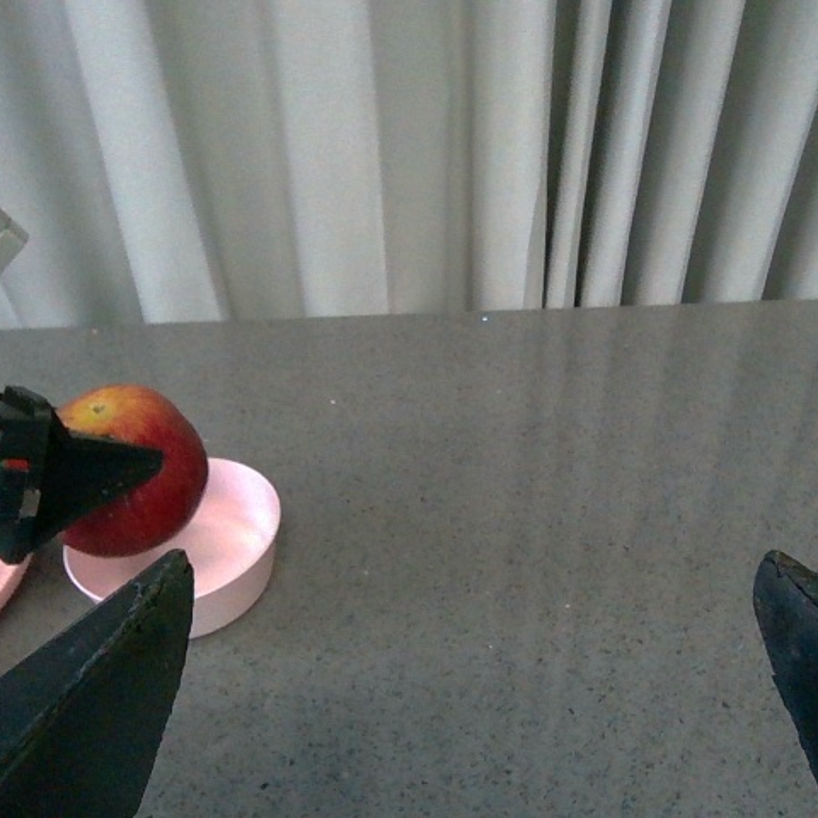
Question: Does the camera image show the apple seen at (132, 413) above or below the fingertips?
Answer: Above.

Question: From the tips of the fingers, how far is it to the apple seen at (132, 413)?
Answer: 0.276m.

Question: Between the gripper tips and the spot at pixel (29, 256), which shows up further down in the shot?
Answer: The gripper tips.

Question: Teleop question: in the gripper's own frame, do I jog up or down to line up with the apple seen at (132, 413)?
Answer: Down.

